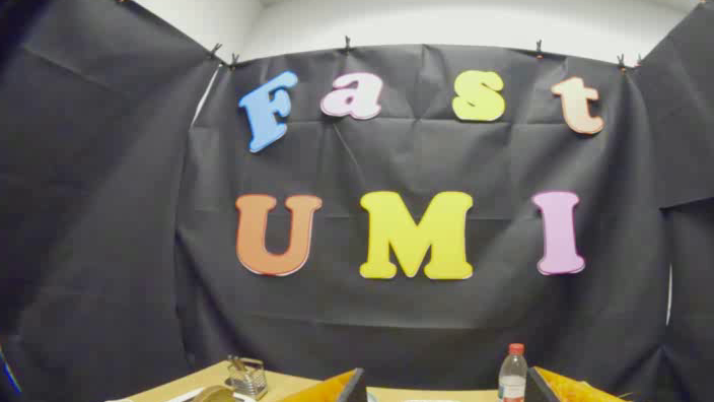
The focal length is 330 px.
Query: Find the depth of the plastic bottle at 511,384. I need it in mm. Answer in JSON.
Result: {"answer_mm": 514}
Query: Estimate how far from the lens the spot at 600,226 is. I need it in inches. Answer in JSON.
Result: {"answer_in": 32.9}
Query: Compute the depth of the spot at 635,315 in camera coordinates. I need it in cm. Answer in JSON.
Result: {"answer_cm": 68.9}
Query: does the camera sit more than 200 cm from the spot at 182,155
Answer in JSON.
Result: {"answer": false}
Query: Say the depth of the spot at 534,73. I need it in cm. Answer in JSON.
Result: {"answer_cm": 104.4}
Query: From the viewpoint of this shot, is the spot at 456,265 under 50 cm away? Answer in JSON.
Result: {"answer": false}
